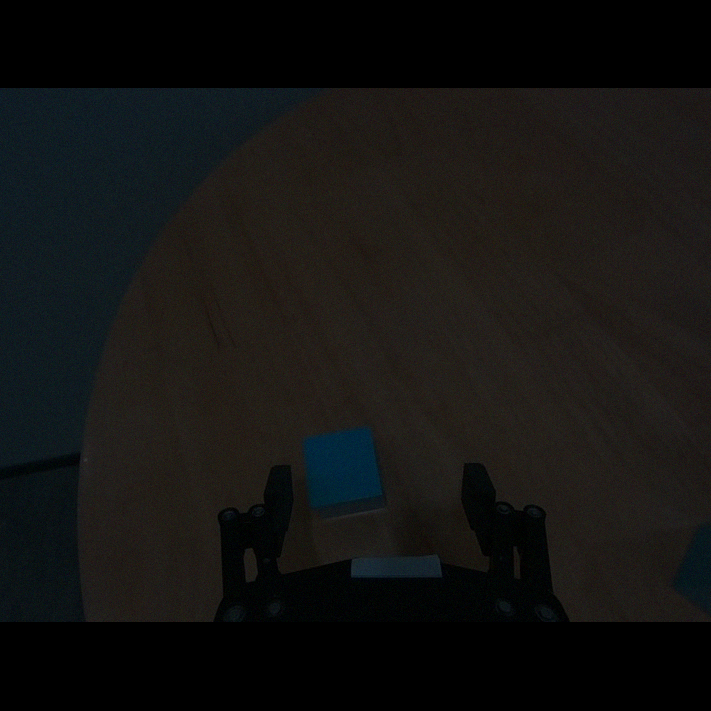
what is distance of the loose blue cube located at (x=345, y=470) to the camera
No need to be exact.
About 18 centimetres.
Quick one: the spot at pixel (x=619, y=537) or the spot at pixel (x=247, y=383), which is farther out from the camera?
The spot at pixel (x=247, y=383).
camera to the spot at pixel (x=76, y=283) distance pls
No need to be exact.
About 55 centimetres.
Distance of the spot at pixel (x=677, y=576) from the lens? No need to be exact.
About 17 centimetres.
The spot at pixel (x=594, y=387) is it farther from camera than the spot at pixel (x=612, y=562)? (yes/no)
Yes.
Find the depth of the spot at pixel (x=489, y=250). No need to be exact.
About 26 centimetres.
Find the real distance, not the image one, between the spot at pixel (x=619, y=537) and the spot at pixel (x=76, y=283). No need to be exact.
About 61 centimetres.
